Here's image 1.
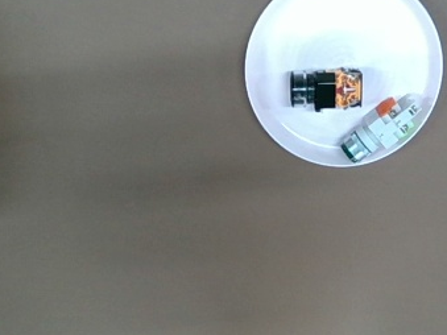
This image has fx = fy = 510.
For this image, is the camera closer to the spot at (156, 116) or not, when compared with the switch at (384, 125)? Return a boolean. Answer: false
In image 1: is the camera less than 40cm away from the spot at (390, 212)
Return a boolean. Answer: false
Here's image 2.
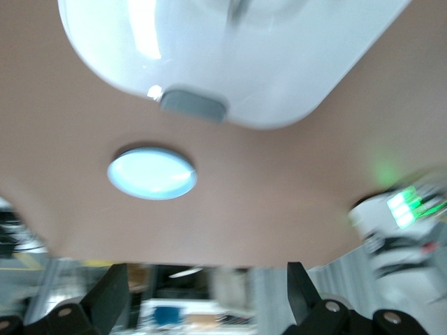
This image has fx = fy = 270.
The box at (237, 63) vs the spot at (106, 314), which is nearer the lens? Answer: The spot at (106, 314), it seems.
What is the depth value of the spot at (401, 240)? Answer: 67cm from the camera.
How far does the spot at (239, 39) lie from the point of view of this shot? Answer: About 21cm.
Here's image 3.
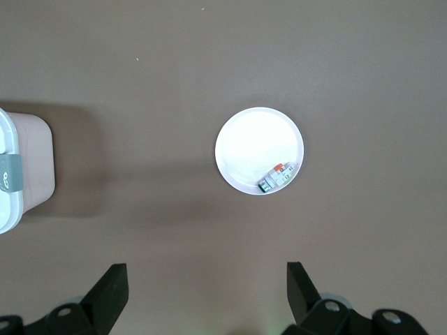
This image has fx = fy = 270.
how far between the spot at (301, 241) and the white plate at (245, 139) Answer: Around 26cm, point to point.
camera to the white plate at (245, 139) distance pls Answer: Somewhere near 58cm.
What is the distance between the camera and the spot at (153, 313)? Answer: Roughly 66cm.
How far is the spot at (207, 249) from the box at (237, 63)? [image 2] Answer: Somewhere around 91cm.
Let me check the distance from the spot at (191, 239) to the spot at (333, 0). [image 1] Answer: About 29cm.
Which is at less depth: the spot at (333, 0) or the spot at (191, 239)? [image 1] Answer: The spot at (333, 0) is in front.
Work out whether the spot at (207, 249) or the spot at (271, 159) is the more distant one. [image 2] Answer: The spot at (207, 249), I'd say.
